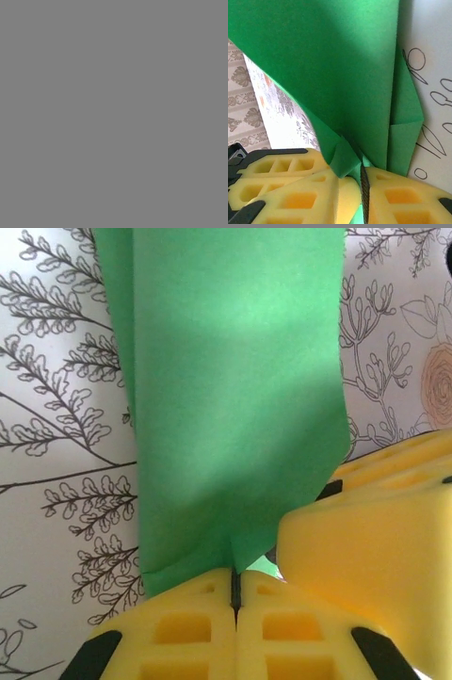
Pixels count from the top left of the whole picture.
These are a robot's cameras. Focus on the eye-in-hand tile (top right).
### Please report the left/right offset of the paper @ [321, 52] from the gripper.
left 1.1 cm

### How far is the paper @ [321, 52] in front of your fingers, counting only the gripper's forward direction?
0.6 cm

